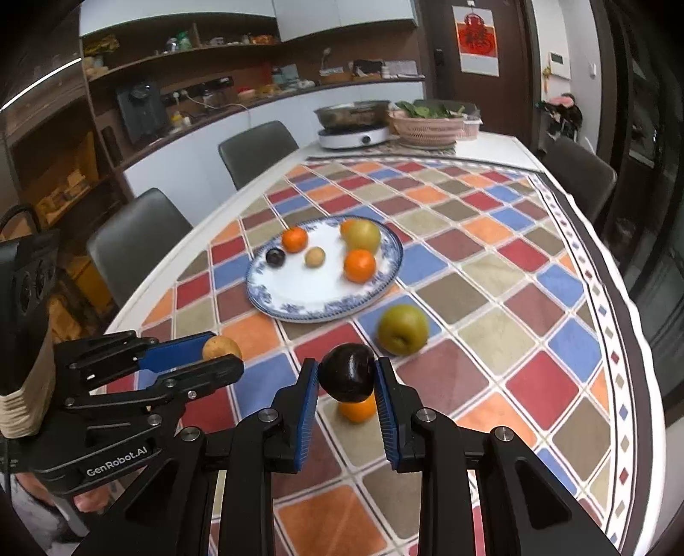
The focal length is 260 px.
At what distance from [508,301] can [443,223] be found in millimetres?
179

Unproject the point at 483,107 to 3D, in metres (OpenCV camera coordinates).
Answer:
(1.164, -1.591, 1.587)

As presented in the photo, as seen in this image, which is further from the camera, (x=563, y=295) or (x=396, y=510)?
(x=563, y=295)

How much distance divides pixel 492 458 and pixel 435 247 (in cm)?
33.1

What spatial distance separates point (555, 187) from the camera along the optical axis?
0.467 meters

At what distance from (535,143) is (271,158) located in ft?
6.779

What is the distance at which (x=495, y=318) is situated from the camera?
257 millimetres

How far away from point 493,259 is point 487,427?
228mm

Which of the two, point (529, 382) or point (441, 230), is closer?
point (529, 382)

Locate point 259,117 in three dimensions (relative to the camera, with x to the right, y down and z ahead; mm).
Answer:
(-511, -1051, 1245)

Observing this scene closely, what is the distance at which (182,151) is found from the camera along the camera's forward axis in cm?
87.5

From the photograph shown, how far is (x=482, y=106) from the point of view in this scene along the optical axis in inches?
62.53

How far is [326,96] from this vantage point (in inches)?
62.78

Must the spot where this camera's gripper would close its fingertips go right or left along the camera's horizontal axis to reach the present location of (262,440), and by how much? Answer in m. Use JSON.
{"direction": "left", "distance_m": 0.025}

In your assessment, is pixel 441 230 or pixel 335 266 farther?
pixel 441 230

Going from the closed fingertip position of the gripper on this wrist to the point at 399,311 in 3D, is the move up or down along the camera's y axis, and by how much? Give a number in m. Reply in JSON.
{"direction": "up", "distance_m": 0.022}

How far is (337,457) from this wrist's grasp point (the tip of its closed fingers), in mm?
115

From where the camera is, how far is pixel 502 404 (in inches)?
7.56

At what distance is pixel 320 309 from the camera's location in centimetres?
29.3

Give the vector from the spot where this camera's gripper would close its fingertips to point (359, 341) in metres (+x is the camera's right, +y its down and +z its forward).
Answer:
(0.013, 0.011, 0.139)

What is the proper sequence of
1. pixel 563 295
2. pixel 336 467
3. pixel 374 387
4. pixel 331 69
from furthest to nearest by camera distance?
pixel 331 69 → pixel 563 295 → pixel 336 467 → pixel 374 387

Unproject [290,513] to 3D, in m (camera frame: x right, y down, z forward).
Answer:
(-0.045, 0.177, 0.156)

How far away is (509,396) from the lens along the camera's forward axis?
196 millimetres

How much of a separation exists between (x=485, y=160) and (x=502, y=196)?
0.257 m

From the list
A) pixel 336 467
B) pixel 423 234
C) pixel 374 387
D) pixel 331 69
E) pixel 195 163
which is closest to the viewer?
pixel 374 387

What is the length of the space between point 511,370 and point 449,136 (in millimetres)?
700

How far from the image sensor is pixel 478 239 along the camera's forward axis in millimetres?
356
